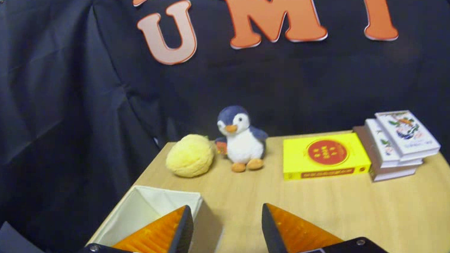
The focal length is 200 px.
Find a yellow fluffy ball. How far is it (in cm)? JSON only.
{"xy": [190, 155], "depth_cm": 58.6}
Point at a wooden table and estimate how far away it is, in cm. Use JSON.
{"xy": [372, 210], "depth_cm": 31.5}
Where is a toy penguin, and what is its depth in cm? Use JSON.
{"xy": [243, 140], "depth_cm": 57.7}
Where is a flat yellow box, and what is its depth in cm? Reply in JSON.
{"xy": [324, 156], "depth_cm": 49.7}
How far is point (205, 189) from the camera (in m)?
0.55
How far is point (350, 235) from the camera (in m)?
0.28
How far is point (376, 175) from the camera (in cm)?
37.5
